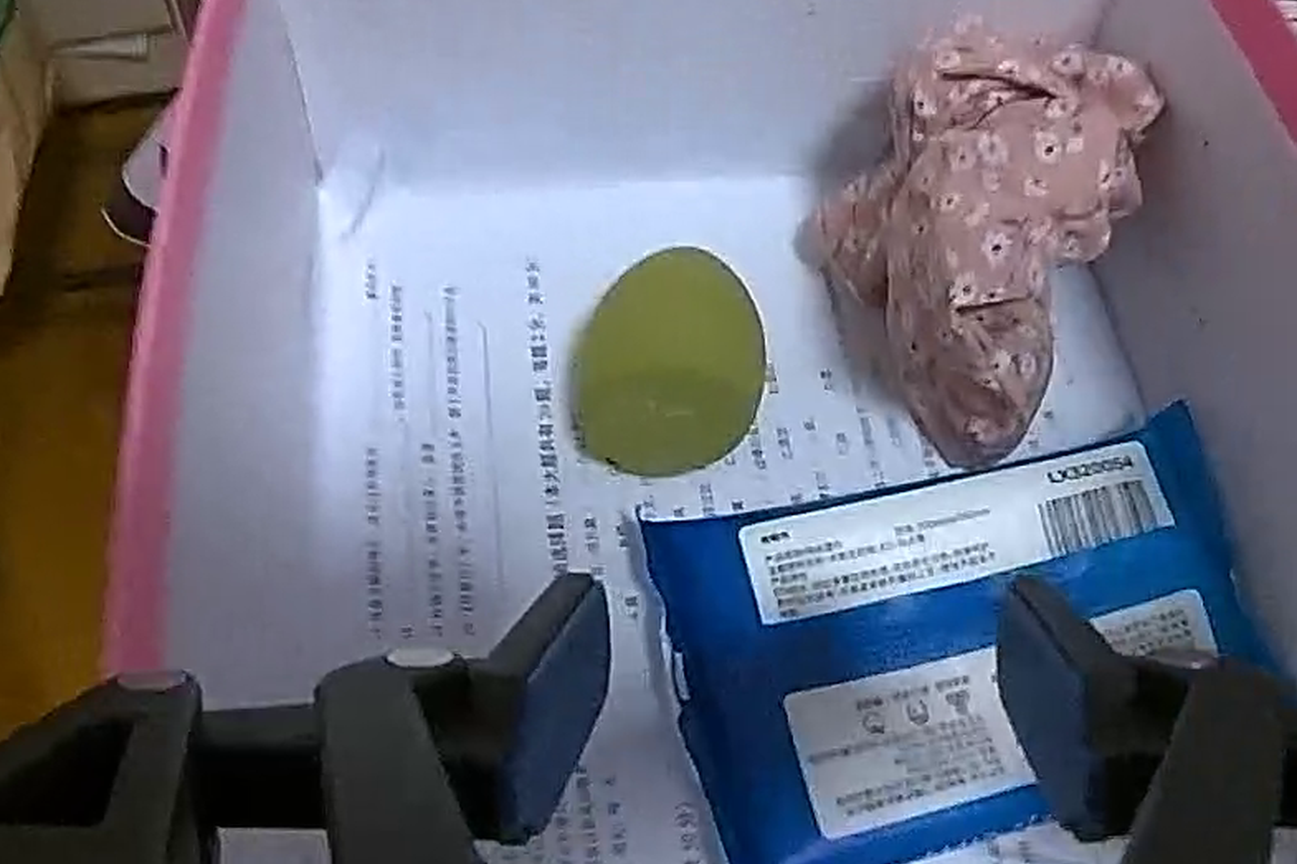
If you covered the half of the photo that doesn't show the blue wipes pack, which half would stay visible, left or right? Right.
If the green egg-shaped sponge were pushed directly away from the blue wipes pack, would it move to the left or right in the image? Left.
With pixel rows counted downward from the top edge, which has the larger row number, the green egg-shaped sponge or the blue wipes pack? The blue wipes pack.
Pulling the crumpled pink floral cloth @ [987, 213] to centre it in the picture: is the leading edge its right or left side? Left.
